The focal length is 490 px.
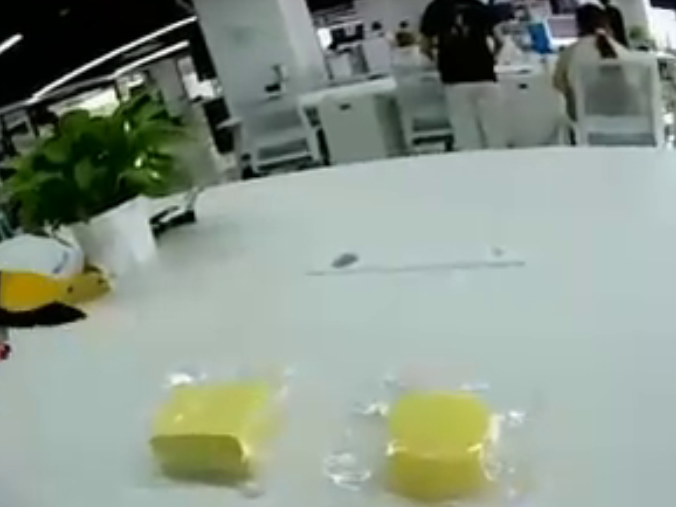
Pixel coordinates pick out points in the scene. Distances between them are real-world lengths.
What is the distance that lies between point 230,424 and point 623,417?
31.4 centimetres

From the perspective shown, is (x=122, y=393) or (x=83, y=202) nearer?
(x=122, y=393)

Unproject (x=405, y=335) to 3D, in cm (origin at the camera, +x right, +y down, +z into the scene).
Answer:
(7.0, 8.1, 49.5)

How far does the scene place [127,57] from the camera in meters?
5.324

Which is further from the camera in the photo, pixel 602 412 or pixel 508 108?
pixel 508 108

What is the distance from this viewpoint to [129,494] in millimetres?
347

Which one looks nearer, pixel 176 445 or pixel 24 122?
pixel 176 445

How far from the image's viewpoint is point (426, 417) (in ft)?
1.067

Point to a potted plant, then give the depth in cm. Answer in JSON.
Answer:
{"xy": [97, 171], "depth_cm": 74.8}

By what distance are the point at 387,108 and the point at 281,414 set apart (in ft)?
10.623

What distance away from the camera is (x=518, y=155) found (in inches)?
41.66

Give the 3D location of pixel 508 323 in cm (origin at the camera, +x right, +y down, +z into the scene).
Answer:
(17.5, 6.4, 47.9)

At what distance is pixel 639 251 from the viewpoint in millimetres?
564

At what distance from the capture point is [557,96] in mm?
2923

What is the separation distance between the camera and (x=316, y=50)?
5.953m

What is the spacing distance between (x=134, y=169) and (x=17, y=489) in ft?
1.943

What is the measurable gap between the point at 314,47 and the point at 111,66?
2.490 metres

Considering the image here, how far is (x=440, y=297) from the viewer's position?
550mm
